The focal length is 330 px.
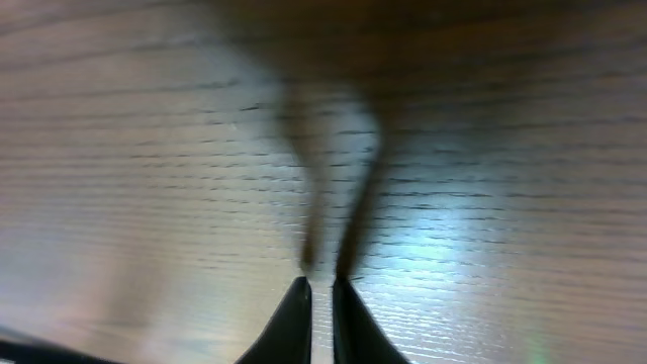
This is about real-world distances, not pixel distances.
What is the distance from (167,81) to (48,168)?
54 millimetres

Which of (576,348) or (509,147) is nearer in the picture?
(509,147)

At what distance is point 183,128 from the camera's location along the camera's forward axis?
62 mm

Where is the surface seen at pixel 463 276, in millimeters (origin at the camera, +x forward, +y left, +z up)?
(81, -36, -24)

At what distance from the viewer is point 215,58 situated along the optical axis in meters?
0.05

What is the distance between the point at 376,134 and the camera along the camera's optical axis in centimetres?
5.4

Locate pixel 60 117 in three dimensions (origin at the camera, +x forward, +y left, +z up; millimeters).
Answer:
(67, 53, 13)

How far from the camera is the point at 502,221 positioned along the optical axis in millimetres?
64

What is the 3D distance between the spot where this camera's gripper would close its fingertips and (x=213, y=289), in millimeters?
50

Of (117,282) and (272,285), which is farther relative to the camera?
(117,282)

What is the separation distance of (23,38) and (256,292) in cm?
9.3

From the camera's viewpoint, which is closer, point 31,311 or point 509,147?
point 509,147

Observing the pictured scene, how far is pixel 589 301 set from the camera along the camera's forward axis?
7.9 centimetres

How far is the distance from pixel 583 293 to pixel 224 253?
0.306 ft

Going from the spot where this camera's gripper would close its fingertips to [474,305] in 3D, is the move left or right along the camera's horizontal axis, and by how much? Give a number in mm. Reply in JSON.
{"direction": "right", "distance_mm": 44}

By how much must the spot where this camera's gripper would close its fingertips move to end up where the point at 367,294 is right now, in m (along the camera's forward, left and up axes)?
(0.005, -0.015, 0.000)

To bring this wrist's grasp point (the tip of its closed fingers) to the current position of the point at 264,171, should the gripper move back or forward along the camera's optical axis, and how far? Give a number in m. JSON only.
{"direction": "back", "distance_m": 0.028}

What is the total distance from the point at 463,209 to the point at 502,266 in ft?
0.08

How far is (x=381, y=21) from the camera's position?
0.133 feet

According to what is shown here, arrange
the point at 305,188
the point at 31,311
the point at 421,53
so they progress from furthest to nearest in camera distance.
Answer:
the point at 31,311 → the point at 305,188 → the point at 421,53

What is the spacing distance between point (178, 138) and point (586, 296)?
99 mm

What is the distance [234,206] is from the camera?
7.8 centimetres

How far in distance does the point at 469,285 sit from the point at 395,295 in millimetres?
22

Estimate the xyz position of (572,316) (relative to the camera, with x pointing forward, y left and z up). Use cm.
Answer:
(8.5, -6.6, -3.6)

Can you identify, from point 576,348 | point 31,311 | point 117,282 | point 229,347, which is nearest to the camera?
point 576,348

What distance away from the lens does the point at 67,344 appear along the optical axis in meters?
0.31

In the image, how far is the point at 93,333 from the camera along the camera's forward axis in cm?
24.3
